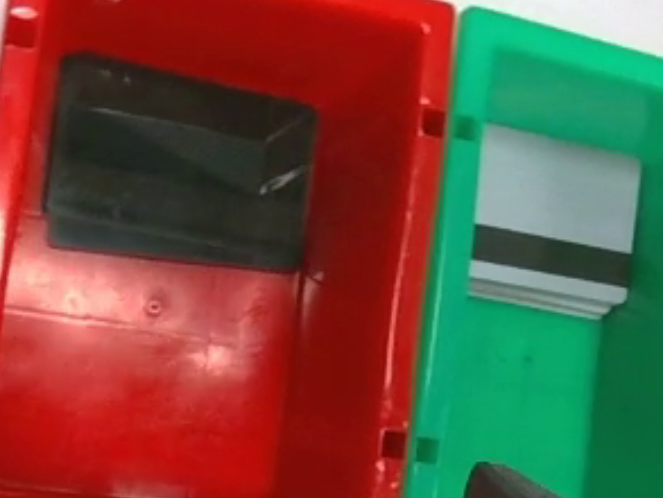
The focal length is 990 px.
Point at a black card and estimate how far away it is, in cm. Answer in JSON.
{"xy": [179, 161], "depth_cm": 32.0}
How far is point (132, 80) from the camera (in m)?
0.313
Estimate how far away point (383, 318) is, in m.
0.270
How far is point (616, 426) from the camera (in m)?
0.353
